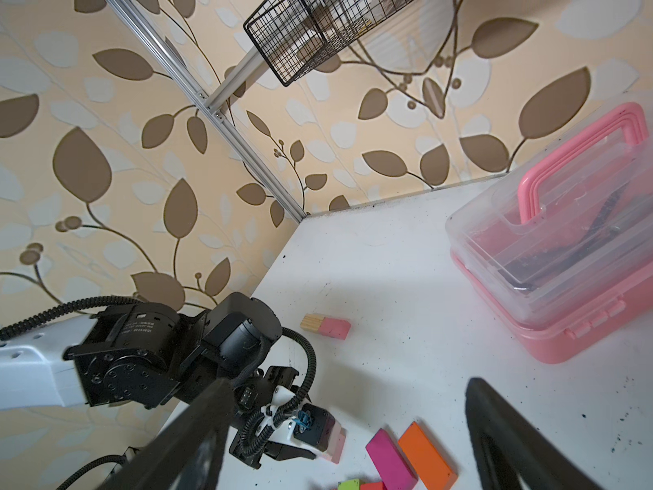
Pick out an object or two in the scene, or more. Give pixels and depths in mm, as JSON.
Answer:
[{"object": "pink block", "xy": [325, 327], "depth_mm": 523}]

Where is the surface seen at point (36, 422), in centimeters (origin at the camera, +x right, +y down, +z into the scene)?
(-57.9, 33.0, 60.0)

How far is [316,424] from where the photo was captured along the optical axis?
0.295m

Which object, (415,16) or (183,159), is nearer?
(415,16)

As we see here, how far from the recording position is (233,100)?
0.780 meters

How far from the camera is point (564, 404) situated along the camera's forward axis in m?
0.252

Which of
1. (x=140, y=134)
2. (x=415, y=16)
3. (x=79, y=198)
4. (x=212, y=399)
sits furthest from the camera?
(x=140, y=134)

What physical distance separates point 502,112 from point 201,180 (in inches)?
30.18

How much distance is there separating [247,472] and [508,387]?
39.8 cm

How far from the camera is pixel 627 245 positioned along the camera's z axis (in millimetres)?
211

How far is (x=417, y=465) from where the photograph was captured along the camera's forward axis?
28.9cm

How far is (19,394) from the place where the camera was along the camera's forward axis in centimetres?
25.2

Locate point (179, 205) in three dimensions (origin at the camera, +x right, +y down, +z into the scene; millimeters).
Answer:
(-401, -103, 786)

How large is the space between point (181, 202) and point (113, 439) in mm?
547

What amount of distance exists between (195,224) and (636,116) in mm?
876

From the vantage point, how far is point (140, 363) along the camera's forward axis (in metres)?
0.258

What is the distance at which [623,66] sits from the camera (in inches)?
13.85

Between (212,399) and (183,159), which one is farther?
(183,159)
